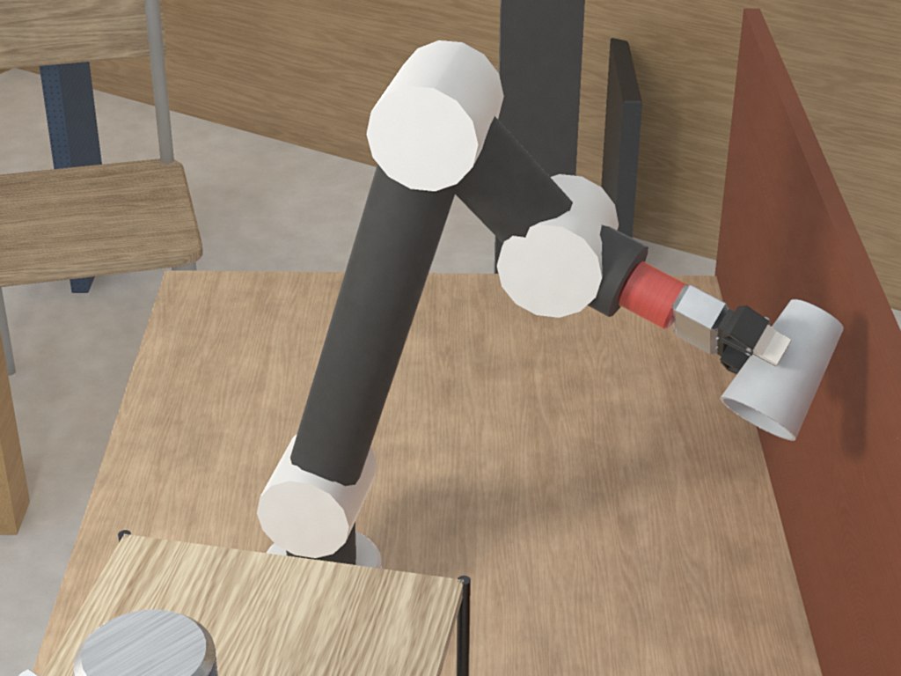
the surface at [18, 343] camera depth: 350 centimetres
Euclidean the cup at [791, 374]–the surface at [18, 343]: 252 centimetres
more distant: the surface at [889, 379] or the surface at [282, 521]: the surface at [282, 521]
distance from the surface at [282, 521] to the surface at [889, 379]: 58 centimetres
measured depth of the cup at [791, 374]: 130 centimetres
